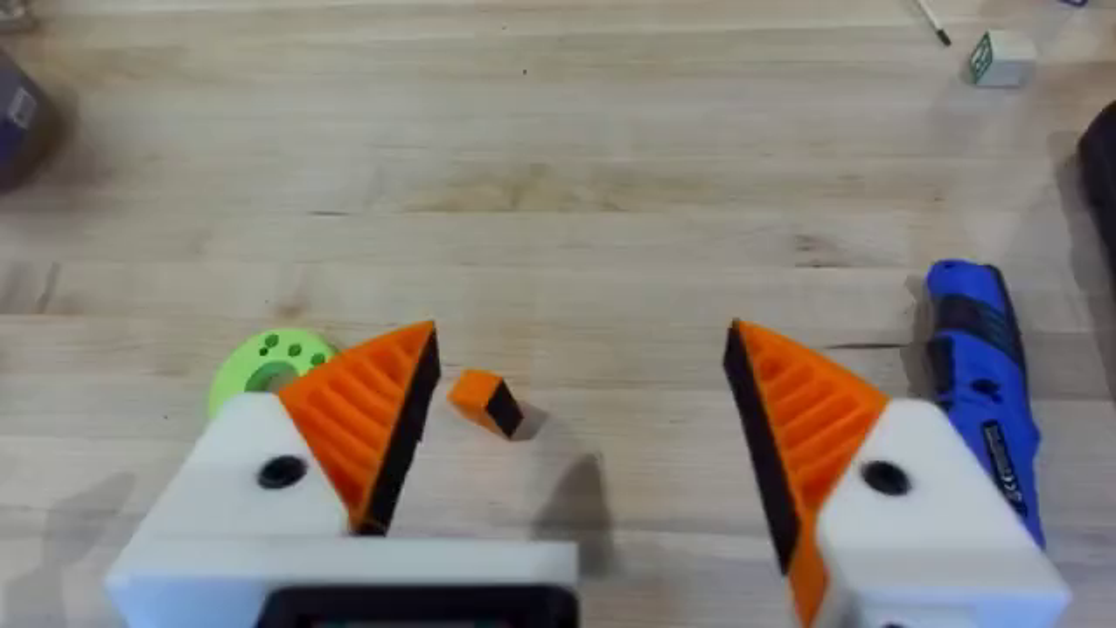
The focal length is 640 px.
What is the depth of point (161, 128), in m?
0.557
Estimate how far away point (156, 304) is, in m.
0.484
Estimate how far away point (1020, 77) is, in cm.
49.0
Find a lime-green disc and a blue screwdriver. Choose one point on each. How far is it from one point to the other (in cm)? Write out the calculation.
Lime-green disc: at (269, 365), depth ≈ 43.5 cm
Blue screwdriver: at (982, 393), depth ≈ 37.6 cm
Offset in the image plane ≈ 44.8 cm
Depth offset = 43.5 - 37.6 = 5.9 cm
Straight-line distance = sqrt(offset in the image plane^2 + depth offset^2) = sqrt(44.8^2 + 5.9^2) = 45.2 cm
